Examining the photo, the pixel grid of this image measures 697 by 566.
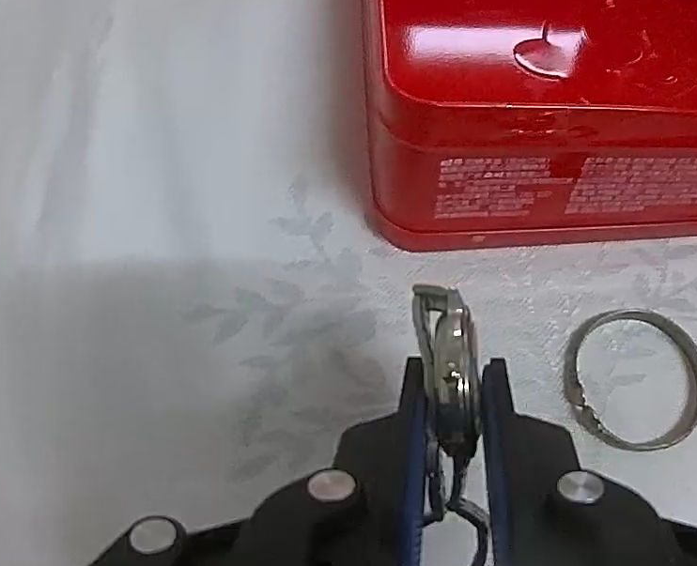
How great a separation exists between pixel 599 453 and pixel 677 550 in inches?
4.13

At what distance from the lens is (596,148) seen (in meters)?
0.15

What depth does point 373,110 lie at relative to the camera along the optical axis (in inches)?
6.81

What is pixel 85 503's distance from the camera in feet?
0.53

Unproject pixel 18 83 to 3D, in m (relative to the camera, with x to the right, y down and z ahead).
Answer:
(-0.181, -0.100, 0.259)

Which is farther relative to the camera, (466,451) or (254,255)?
(254,255)

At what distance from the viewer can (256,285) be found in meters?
0.20

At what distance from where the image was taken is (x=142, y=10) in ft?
0.92

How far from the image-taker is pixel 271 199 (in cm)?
21.2

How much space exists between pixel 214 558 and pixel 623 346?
15.0cm

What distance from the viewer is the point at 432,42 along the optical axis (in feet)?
0.84

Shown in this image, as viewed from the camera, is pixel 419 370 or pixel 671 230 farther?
pixel 671 230

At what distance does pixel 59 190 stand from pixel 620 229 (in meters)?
0.22

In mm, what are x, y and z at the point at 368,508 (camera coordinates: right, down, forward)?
(2, 34, 82)

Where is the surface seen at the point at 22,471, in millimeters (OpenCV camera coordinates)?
(-113, 64, 166)

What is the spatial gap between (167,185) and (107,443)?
0.10 metres

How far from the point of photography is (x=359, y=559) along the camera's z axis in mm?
74

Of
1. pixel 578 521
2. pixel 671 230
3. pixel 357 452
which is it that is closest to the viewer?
pixel 578 521

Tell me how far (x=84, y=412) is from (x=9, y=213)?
100mm

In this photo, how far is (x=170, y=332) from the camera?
0.617 feet

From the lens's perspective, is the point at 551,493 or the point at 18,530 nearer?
the point at 551,493

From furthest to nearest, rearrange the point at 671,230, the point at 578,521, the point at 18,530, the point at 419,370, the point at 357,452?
the point at 671,230 → the point at 18,530 → the point at 419,370 → the point at 357,452 → the point at 578,521

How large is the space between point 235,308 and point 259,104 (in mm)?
95
